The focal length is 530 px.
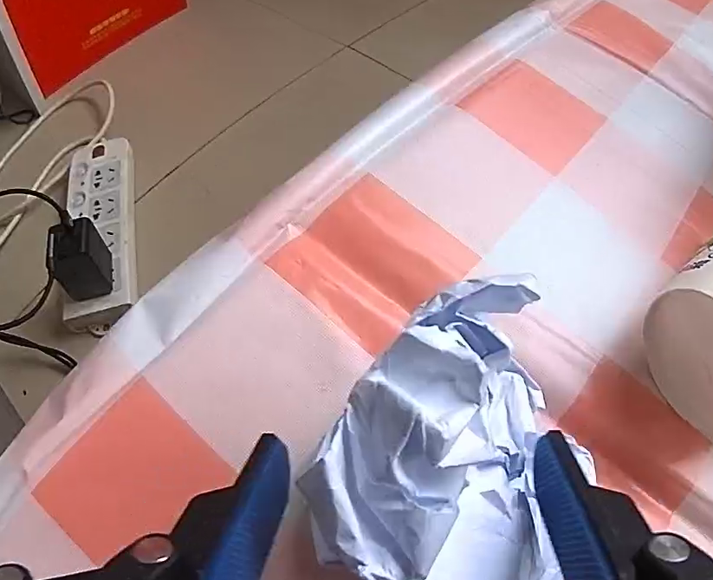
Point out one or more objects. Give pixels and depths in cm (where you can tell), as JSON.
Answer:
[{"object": "crumpled pale-blue paper ball", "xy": [437, 468], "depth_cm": 7.8}, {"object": "power strip", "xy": [103, 224]}]

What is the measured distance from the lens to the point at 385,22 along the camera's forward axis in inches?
26.64

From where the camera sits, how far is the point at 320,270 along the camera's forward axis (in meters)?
0.19

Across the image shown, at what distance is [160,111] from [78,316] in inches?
11.02

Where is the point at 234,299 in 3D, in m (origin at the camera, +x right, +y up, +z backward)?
(-0.042, -0.003, -0.179)

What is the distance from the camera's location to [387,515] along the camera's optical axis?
0.08 meters

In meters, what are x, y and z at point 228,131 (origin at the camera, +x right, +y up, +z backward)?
(-0.146, 0.177, -0.570)

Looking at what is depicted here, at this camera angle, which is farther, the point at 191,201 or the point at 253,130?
the point at 253,130

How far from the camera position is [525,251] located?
192mm

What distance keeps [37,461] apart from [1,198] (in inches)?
20.37

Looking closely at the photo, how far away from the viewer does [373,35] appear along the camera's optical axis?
660 mm

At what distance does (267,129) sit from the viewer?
57.2 centimetres

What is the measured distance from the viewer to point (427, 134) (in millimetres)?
217

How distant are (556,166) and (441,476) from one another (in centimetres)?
17.3

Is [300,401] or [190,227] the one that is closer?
[300,401]

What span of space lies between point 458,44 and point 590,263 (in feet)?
1.87

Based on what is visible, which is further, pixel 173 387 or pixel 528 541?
pixel 173 387

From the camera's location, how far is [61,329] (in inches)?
17.77
